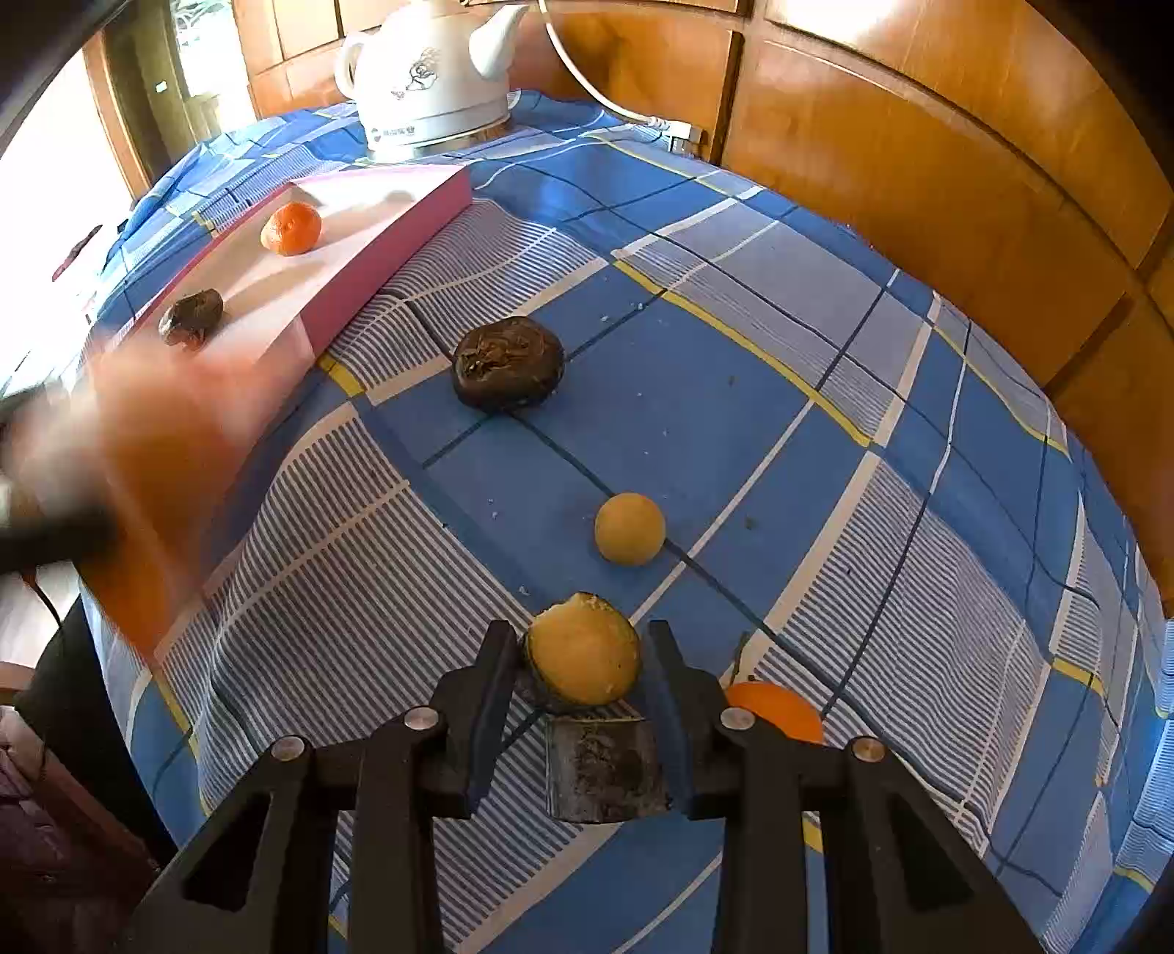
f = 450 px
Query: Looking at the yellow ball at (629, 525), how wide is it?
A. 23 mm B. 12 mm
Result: A
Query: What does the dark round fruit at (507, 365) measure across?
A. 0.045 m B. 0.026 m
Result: A
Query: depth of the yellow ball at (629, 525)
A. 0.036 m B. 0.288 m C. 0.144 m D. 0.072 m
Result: C
